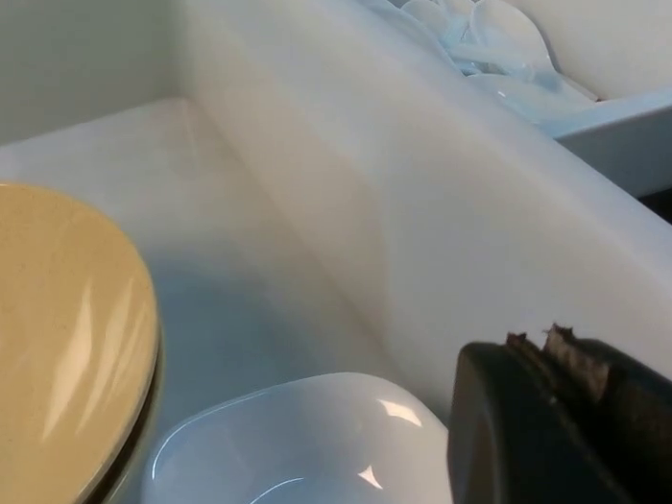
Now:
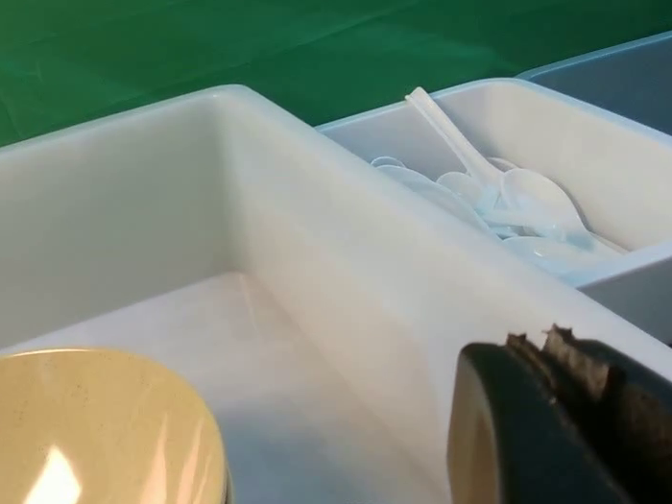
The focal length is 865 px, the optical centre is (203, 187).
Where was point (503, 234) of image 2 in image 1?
[467, 70]
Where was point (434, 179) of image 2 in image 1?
[399, 5]
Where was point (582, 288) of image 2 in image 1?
[557, 139]
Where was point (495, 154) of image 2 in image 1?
out of view
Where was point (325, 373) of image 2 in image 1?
[269, 213]
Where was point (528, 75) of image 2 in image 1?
out of view
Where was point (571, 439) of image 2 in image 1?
on the gripper
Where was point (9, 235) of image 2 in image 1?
out of view
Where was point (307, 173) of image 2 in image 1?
out of view
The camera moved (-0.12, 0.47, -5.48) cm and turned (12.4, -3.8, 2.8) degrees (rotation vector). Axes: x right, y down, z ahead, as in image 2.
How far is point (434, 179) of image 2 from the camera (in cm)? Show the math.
Match in image 1: (399, 5)
Lens distortion: small
With the camera's turn undone = (399, 5) rotated by (-12.4, 3.8, -2.8) degrees = (451, 183)
Parallax in x = 451 − 434 = 17 px
Pixels from centre = 451 − 203 = 248 px
Depth = (focal length × move right − pixels from centre × move ahead) ÷ parallax = (865 × (-0.12) − 248 × (-5.48)) ÷ 17 = (-103.8 − (-1359.04)) ÷ 17 = 1255.24 ÷ 17 = 73.8 cm
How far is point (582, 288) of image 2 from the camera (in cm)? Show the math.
Match in image 1: (557, 139)
Lens distortion: small
With the camera's turn undone = (557, 139) rotated by (-12.4, 3.8, -2.8) degrees = (632, 309)
Parallax in x = 632 − 582 = 50 px
Pixels from centre = 632 − 203 = 429 px
Depth = (focal length × move right − pixels from centre × move ahead) ÷ parallax = (865 × (-0.12) − 429 × (-5.48)) ÷ 50 = (-103.8 − (-2350.92)) ÷ 50 = 2247.12 ÷ 50 = 44.9 cm
